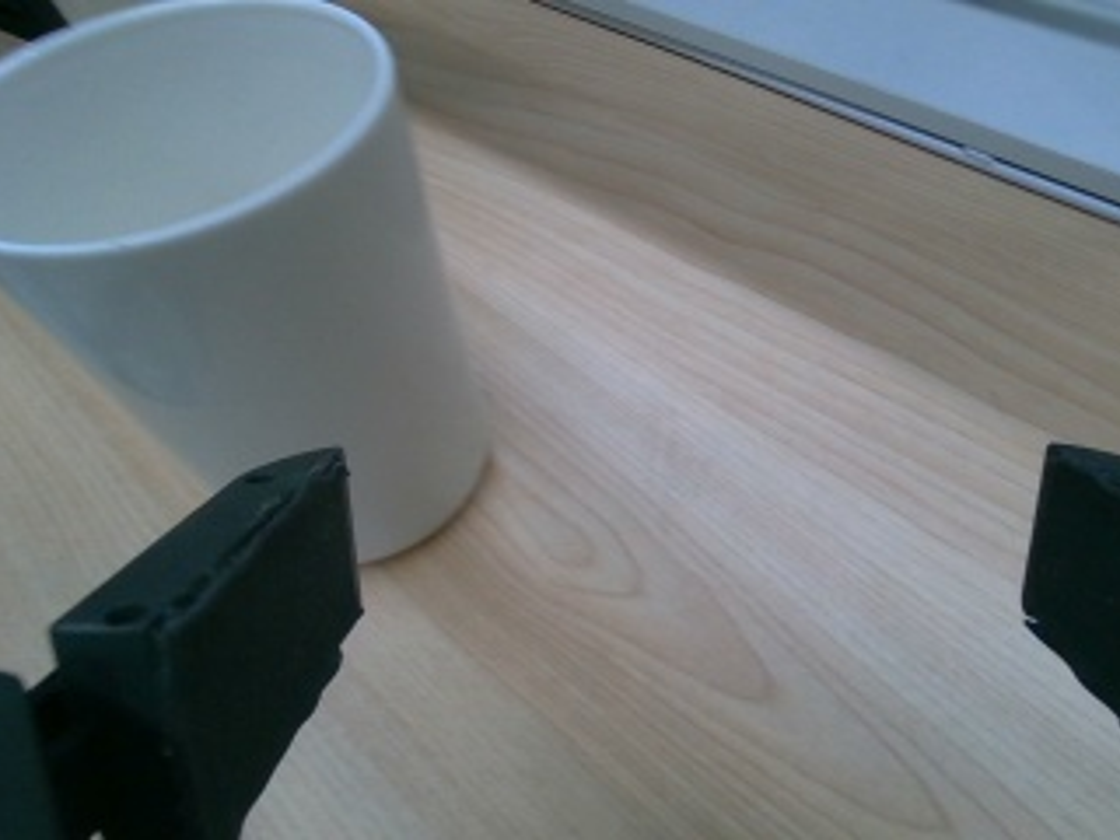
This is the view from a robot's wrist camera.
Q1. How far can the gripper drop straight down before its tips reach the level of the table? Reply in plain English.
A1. The tips are 72mm up.

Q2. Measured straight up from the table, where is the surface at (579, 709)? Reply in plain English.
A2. Its height is 0mm.

